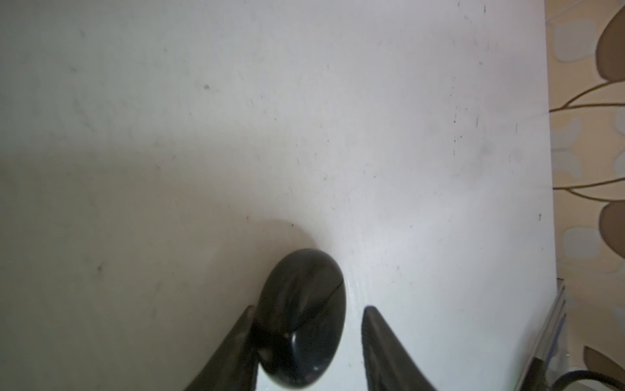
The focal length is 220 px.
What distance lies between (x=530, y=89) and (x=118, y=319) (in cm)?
49.6

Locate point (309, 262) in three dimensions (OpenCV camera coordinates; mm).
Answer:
(-1, 26, 91)

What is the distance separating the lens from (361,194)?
131 millimetres

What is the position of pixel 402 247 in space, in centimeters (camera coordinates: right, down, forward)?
(6.3, 3.4, 15.4)

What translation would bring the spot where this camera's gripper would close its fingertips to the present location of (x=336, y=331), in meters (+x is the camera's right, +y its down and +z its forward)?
(0.011, 0.005, 0.001)

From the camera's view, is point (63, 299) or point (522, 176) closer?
point (63, 299)

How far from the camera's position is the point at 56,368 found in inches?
2.59

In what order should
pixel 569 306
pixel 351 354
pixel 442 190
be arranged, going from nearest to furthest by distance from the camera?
pixel 351 354 < pixel 442 190 < pixel 569 306

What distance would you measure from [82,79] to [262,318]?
9.3 cm

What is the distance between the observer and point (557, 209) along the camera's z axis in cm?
44.3

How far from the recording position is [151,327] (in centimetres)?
7.8

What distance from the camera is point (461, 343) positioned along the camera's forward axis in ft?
0.676

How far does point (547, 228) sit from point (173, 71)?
1.828ft

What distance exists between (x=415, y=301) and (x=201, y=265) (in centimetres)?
15.3

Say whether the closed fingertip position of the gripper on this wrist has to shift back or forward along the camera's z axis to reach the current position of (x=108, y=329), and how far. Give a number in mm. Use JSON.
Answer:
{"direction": "back", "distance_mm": 22}

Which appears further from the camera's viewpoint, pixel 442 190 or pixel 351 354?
pixel 442 190

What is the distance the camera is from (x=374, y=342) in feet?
0.255

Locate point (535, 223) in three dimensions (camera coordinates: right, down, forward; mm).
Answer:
(348, 40, 339)

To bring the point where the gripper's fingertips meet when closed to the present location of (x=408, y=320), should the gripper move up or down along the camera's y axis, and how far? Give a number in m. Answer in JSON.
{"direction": "down", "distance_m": 0.035}

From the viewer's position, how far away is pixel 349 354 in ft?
0.426

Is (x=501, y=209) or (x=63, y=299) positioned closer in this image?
(x=63, y=299)

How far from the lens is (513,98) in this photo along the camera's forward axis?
11.04 inches

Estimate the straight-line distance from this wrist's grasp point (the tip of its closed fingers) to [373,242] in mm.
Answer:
63

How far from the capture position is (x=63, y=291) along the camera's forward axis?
66 mm

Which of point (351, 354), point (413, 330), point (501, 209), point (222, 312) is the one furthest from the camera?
point (501, 209)

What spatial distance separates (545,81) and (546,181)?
156 millimetres

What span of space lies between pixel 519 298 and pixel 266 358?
1.248 feet
